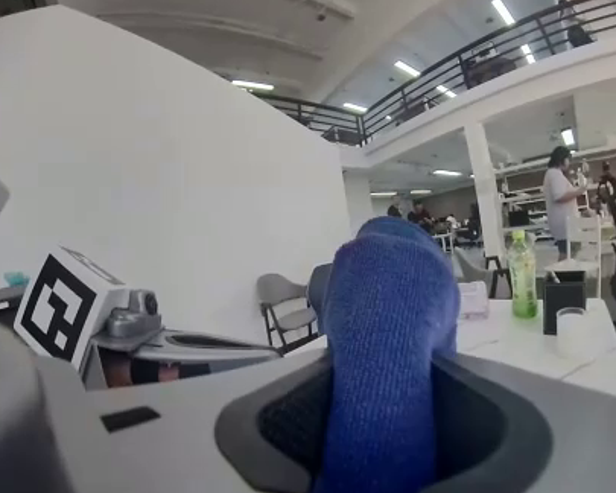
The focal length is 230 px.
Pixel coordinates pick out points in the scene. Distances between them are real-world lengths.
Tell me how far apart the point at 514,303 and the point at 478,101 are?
327.5cm

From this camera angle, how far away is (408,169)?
5.018m

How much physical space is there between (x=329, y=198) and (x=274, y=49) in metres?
5.416

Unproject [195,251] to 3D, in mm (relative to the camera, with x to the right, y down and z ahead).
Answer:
(-894, 45, 1858)

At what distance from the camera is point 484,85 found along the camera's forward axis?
200.5 cm

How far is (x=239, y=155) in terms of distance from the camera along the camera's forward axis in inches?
80.58

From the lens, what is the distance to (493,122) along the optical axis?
2.528 metres

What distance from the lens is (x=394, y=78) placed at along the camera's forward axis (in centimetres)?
547.7

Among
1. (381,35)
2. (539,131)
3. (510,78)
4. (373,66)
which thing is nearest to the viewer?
(510,78)

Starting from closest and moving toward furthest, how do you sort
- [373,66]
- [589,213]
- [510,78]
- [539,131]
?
1. [589,213]
2. [510,78]
3. [539,131]
4. [373,66]

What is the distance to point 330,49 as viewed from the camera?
16.190 feet

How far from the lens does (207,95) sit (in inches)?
75.21

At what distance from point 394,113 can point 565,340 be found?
4.851 metres

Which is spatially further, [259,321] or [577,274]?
[259,321]

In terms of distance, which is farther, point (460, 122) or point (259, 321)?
point (460, 122)

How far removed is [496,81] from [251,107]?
2985mm

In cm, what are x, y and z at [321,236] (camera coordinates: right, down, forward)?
(13.7, -10.1, 239.4)

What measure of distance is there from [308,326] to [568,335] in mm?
2100

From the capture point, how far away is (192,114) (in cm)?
185.5

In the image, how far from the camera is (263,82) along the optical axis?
20.039 feet

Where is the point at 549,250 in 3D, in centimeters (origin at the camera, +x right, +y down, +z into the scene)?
(325.9, 9.5, 201.5)

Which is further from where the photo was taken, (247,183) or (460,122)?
(460,122)

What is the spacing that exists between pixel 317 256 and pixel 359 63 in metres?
4.694
